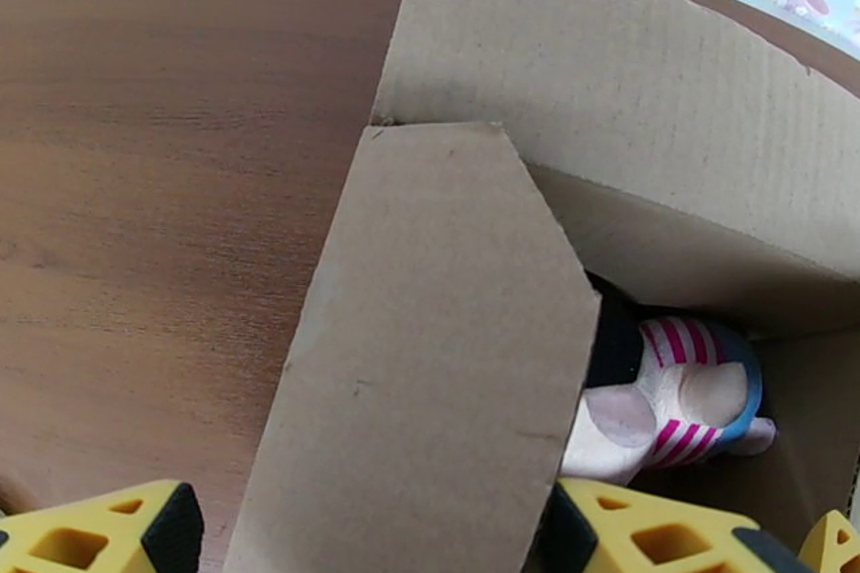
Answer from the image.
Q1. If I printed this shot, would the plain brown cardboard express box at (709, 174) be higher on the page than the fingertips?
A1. yes

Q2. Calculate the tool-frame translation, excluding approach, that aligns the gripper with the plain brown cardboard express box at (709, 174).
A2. right: 96mm and up: 32mm

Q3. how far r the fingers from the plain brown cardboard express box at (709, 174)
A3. 126mm

